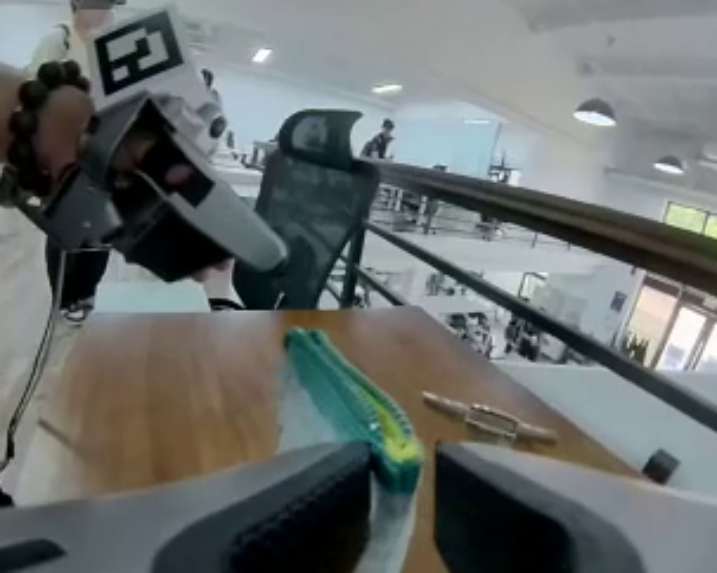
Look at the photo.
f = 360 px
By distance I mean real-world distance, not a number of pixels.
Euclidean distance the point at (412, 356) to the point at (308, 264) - 566mm
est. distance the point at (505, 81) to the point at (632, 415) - 4811mm
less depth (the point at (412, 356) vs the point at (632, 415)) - The point at (412, 356)
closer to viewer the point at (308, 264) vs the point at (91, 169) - The point at (91, 169)
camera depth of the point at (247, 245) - 214mm
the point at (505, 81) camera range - 4496mm
